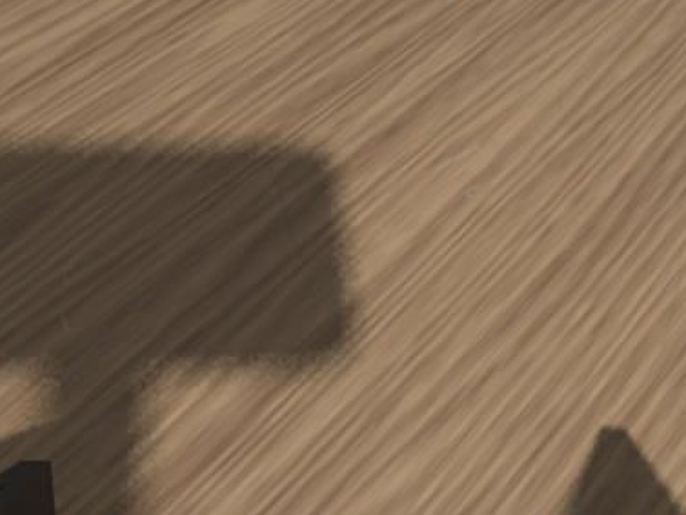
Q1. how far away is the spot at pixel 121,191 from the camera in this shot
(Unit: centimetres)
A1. 17.7 centimetres

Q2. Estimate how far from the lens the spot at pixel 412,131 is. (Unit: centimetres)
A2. 18.9 centimetres

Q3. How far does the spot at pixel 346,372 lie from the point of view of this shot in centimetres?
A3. 15.5 centimetres

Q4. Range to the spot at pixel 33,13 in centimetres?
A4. 20.9 centimetres

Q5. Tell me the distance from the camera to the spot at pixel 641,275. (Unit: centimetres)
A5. 16.8 centimetres

